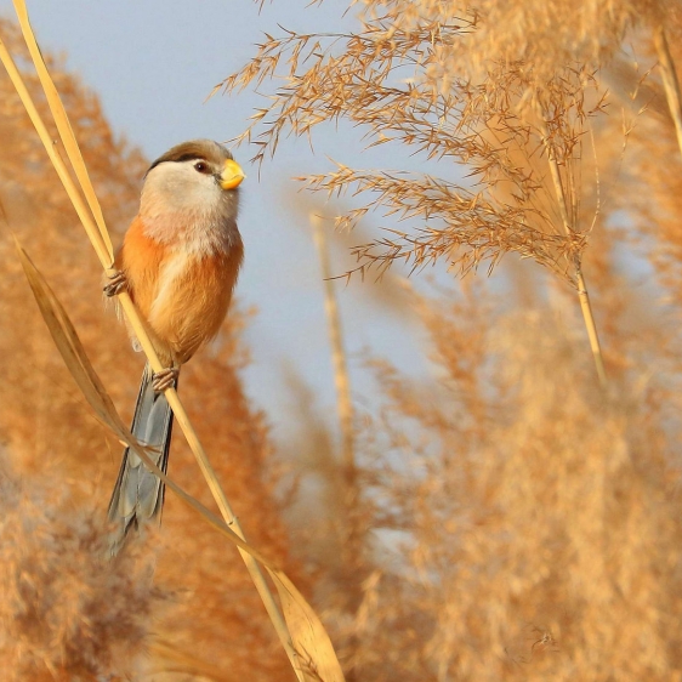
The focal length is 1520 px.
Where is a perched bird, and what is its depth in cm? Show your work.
Position in the image: (172, 296)
Edge pixels: (118, 551), (202, 140)
Apparent size = √((202 - 118)² + (551 - 140)²) = 419 px
True size ≈ 19.7 cm
Distance from the camera = focal length × true size / apparent size = 1520 × 19.7 / 419 = 71.5 cm
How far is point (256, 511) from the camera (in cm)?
79.1
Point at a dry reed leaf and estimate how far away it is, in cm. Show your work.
Position in the image: (109, 416)
Edge pixels: (15, 242), (342, 678)
Apparent size = √((342 - 15)² + (678 - 242)²) = 545 px
True size ≈ 19.8 cm
Distance from the camera = focal length × true size / apparent size = 1520 × 19.8 / 545 = 55.2 cm
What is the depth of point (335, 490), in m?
0.84
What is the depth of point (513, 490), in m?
0.56
